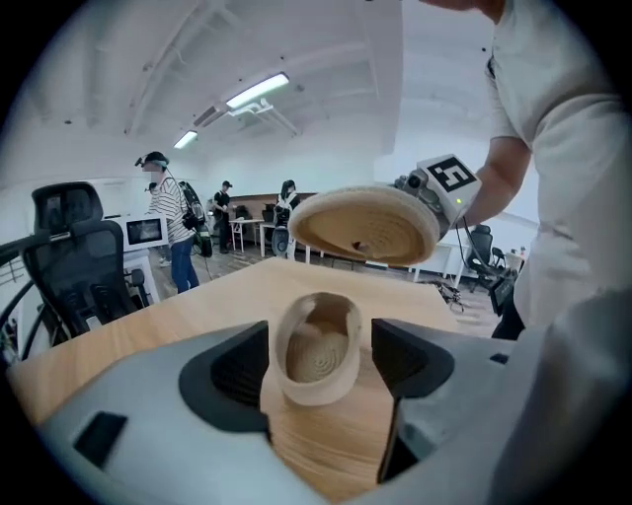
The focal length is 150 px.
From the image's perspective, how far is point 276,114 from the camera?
208.5cm

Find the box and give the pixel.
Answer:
(319, 350)

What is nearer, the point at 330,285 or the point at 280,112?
the point at 330,285

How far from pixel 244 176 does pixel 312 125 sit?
2.260 meters

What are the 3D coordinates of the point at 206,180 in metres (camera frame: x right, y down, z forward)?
(-3.917, -2.420, 4.237)

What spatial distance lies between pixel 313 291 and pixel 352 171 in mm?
2945

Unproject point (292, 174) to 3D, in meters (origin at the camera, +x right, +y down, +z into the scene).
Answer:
(-0.598, -1.758, 3.208)

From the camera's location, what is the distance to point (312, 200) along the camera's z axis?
10.3 cm

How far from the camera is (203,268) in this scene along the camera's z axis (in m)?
2.295

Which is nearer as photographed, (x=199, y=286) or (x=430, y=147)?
(x=199, y=286)

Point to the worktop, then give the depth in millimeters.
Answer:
(197,306), 336 millimeters

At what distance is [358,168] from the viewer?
8.885 feet

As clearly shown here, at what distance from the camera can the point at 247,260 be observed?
9.406ft

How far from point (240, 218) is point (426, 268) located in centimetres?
438.1

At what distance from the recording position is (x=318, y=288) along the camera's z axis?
1.676ft

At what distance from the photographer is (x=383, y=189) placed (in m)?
0.086

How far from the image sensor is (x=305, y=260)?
2994mm

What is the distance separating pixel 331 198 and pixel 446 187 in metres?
0.167

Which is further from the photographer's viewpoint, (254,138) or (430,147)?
(254,138)
